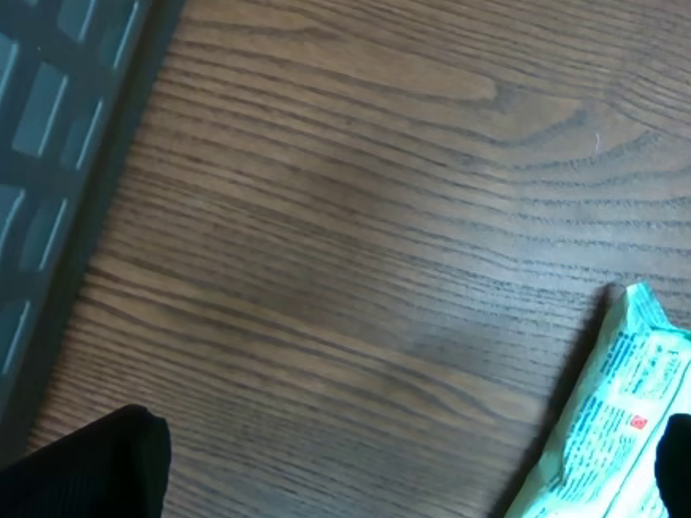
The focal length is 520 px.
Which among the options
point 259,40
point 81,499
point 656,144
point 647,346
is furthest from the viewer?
point 259,40

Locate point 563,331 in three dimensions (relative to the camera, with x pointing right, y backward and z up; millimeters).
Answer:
(90, -204, -30)

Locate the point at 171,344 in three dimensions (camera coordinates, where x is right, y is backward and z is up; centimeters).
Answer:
(-7.2, -22.6, -3.6)

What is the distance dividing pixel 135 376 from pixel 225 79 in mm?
132

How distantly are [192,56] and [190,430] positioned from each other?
0.160 m

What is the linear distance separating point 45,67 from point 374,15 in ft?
0.424

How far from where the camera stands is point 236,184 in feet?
0.743

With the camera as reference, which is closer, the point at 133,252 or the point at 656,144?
the point at 656,144

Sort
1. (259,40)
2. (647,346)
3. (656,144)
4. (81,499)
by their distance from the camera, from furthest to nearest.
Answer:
(259,40) > (656,144) > (647,346) > (81,499)

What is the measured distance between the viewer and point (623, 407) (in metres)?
0.176

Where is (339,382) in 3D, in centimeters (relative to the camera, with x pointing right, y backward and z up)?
(-0.2, -21.6, -5.1)

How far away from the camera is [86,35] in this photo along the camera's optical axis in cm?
16.9

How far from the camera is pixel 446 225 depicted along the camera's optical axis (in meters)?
0.213

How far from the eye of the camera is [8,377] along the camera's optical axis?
190mm

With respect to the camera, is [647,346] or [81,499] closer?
[81,499]

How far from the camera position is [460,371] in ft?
0.686

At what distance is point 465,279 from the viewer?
211 millimetres

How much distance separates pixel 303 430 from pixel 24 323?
0.353 ft

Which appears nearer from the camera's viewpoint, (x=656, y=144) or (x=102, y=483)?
(x=102, y=483)

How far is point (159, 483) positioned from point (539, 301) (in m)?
0.157

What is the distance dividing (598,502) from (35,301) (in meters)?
0.213

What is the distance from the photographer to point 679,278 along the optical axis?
19.8 centimetres

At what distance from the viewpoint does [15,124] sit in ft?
0.497
